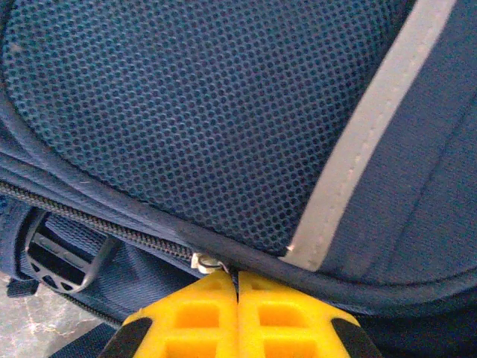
<question>need to line up on the zipper at (204, 262), how much each way</question>
<answer>left by 1.2 centimetres; up by 1.0 centimetres</answer>
